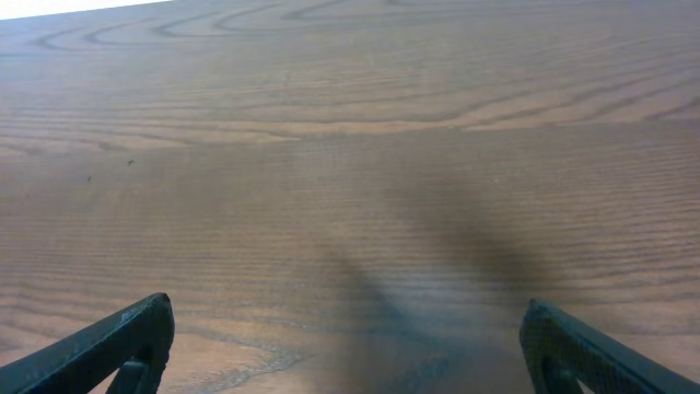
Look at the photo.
Out of the point at 523,309 and the point at 289,241, which one is the farther away? Reply in plain English. Answer: The point at 289,241 is more distant.
Which has the lower depth value, the point at 105,239 or the point at 669,57? Reply in plain English. Answer: The point at 105,239, by the look of it.
What's the depth to the point at 231,223, in cm? No need to be exact. Reply in plain English. Answer: I'd say 27 cm.
Distance of the point at 457,195 from the lens, in cm? No need to be exact. Reply in plain English. Answer: Roughly 26 cm.
